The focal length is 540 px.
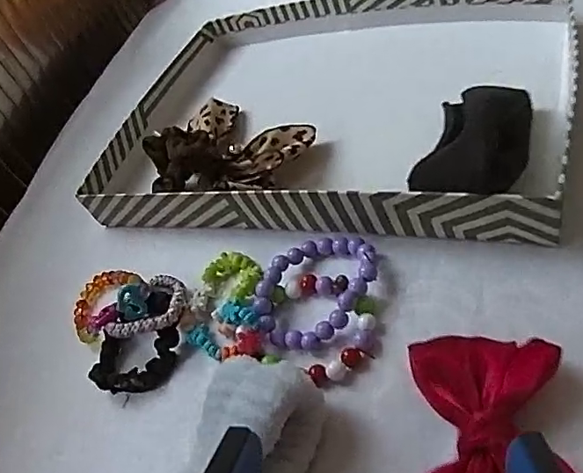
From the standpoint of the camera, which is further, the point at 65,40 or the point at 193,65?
the point at 65,40

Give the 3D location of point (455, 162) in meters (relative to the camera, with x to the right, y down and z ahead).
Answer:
(0.076, -0.036, 0.244)

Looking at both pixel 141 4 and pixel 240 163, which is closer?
pixel 240 163

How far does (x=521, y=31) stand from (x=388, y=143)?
15.0 centimetres

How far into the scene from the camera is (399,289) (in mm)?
260

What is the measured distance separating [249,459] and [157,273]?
245mm

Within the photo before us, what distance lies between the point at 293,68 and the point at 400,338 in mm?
271

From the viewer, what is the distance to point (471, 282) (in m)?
0.246

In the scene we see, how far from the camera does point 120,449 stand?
26.9 cm

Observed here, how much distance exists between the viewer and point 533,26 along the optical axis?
0.357 meters

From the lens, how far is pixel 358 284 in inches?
10.06

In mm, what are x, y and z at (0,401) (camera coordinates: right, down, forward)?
(-215, 109, 336)

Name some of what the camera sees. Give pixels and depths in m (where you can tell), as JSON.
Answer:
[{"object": "red bow", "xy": [478, 458], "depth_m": 0.180}, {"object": "striped tray", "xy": [333, 210], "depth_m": 0.280}, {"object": "pale blue scrunchie", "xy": [271, 425]}]

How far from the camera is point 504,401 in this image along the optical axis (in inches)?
7.32

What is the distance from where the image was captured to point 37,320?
1.210 ft

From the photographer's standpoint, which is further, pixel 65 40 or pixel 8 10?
pixel 65 40

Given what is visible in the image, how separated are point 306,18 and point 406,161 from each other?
8.20 inches

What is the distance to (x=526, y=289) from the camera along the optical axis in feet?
0.762
